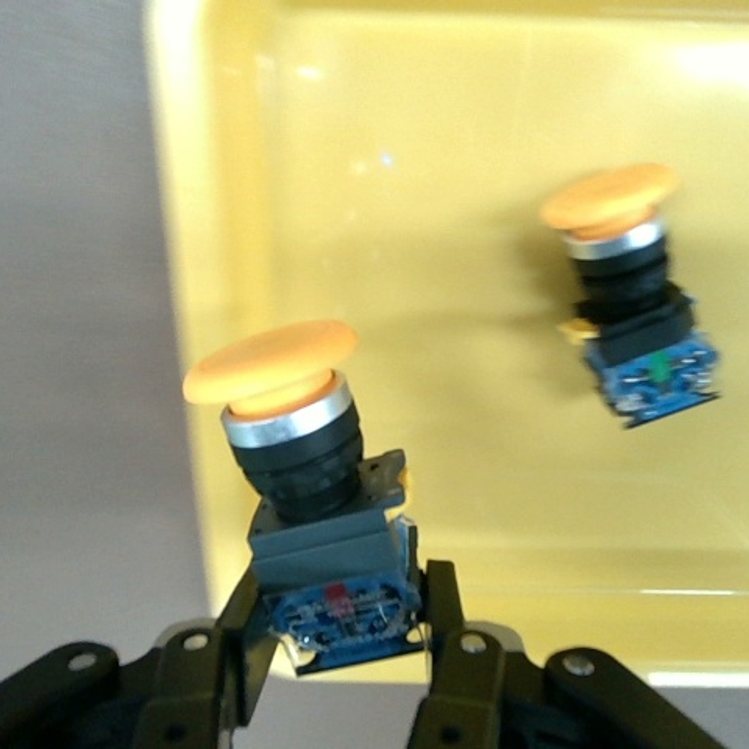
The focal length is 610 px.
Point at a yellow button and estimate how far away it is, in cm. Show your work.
Position in the image: (607, 203)
Edges: (559, 228), (673, 171)
Apparent size = √((673 - 559)² + (228 - 171)²) = 127 px
Physical size ≈ 4.0 cm
Depth = focal length · physical size / apparent size = 610 · 4.0 / 127 = 19.2 cm
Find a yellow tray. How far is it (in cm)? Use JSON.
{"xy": [365, 155], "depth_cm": 19.7}
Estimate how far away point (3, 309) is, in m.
0.22
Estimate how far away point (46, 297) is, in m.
0.22
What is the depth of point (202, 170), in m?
0.17
